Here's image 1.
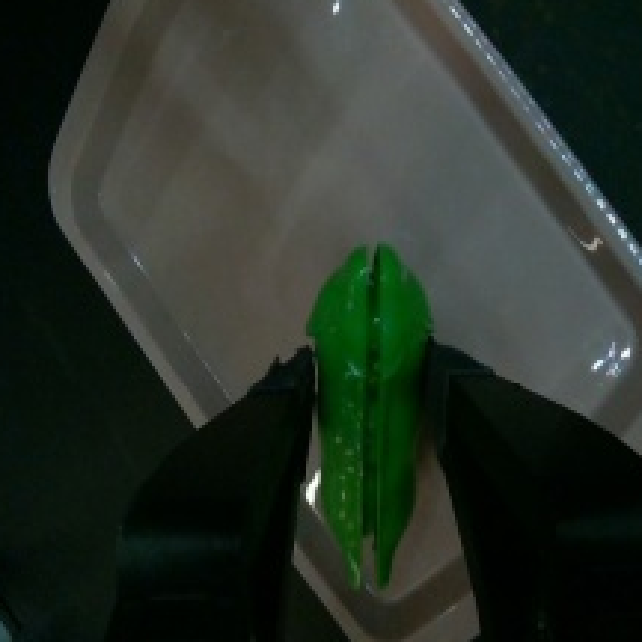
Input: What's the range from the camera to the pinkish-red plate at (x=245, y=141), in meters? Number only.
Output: 0.181
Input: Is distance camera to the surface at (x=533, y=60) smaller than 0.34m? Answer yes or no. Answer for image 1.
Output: yes
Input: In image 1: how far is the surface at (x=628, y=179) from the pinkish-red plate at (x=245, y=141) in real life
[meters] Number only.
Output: 0.133
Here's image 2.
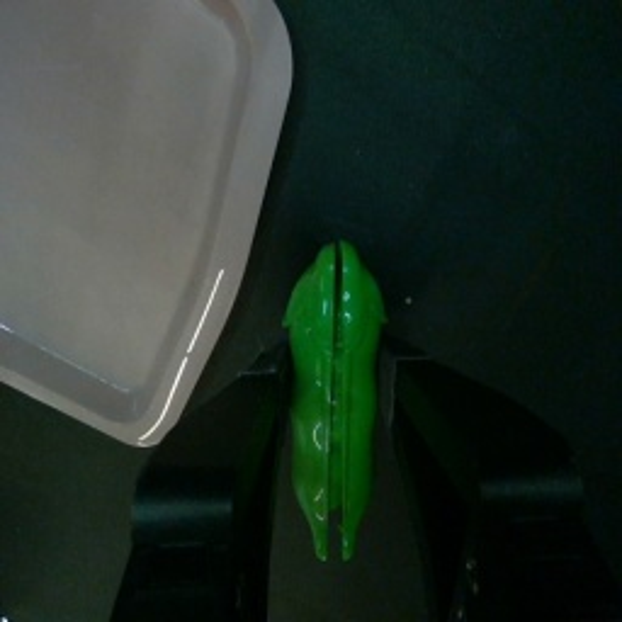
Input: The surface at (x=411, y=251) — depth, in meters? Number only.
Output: 0.123
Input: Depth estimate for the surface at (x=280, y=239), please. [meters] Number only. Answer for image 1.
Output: 0.181
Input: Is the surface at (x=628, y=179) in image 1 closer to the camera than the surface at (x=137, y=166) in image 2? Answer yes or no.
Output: no
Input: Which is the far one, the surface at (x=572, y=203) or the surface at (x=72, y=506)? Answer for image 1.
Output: surface at (x=72, y=506)
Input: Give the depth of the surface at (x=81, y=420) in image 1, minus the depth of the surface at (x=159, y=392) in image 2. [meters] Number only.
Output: 0.098
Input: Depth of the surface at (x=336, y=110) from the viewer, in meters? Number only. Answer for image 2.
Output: 0.110
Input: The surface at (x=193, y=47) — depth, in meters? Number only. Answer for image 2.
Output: 0.105
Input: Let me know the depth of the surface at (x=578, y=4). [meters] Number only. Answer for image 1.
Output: 0.138
